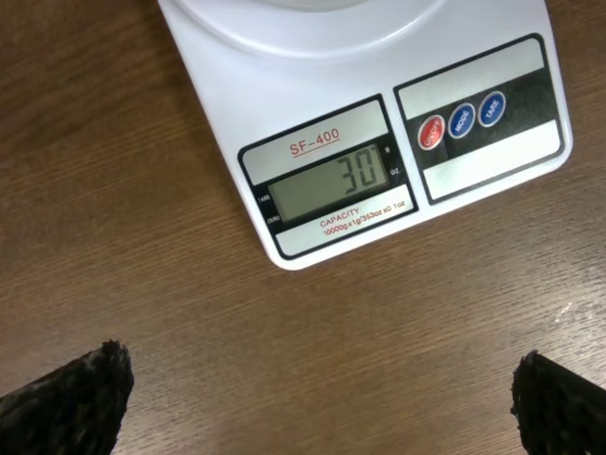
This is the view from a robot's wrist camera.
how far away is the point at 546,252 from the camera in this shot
8.1 in.
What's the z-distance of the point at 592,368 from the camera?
8.4 in.
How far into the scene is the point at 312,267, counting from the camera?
8.3 in.
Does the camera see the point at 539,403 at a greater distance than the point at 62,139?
No.
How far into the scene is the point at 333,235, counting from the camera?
7.6 in.
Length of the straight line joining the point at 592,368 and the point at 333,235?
6.4 in.
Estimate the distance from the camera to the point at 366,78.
6.9 in.
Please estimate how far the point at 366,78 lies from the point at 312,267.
3.7 in.
